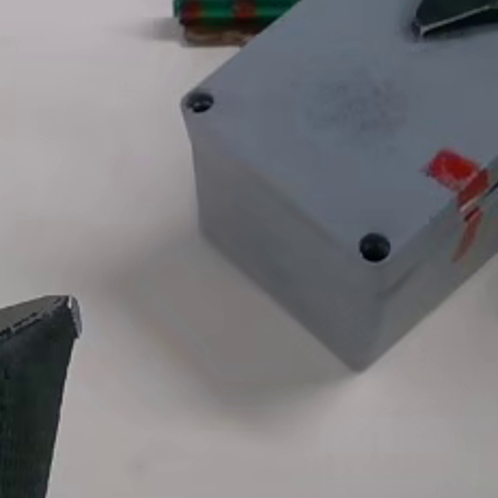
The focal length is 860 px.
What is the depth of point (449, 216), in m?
0.210
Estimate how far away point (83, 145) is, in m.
0.285
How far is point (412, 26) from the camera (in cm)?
22.9
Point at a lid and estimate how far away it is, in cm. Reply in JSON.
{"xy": [367, 98], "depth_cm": 21.9}
